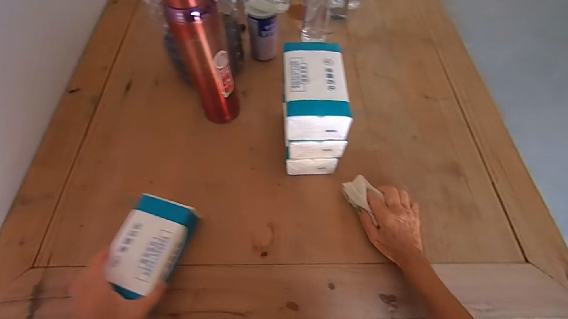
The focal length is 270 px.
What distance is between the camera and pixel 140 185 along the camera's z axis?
51.8 cm

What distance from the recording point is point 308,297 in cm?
42.8

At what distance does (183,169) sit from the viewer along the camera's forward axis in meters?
0.538

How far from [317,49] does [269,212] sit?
0.954 feet

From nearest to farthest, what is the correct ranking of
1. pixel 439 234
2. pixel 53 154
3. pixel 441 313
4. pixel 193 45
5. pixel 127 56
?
pixel 441 313
pixel 193 45
pixel 439 234
pixel 53 154
pixel 127 56

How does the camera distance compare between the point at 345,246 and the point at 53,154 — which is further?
the point at 53,154

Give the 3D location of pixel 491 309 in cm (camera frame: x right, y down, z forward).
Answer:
(31.8, 23.0, 42.2)

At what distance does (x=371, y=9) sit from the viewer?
0.804 m

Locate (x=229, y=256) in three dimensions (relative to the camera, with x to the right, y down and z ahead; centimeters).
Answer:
(-8.9, 15.9, 44.9)

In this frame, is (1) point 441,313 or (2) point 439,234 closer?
(1) point 441,313

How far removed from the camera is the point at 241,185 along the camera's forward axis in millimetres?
514

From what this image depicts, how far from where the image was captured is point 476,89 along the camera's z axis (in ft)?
2.093

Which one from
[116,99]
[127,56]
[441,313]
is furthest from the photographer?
[127,56]

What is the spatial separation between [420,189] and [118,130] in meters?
0.615

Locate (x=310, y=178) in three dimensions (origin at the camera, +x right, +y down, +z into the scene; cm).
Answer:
(5.0, 3.7, 52.4)

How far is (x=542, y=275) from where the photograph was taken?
17.41 inches

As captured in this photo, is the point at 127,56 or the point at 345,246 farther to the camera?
the point at 127,56

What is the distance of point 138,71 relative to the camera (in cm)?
66.0

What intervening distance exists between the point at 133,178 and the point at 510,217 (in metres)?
0.692

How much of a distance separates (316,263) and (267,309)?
0.335ft

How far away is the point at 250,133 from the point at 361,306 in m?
0.367

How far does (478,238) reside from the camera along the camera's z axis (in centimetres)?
47.1

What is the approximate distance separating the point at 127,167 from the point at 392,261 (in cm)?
50.6
